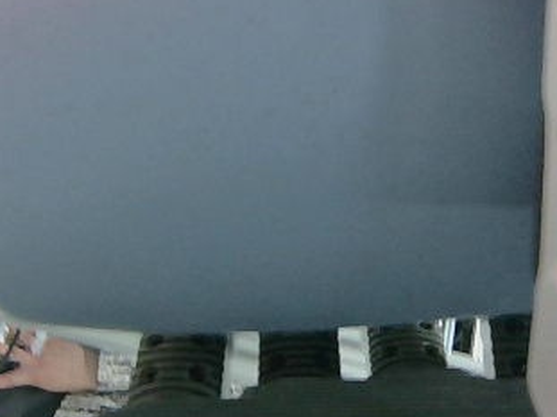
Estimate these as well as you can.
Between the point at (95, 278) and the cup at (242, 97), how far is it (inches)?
1.5
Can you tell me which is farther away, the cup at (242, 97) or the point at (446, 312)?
point at (446, 312)
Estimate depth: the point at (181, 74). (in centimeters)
10.5
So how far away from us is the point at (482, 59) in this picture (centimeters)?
9.6
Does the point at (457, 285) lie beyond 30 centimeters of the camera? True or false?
False
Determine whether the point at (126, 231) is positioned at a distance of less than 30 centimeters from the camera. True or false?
True
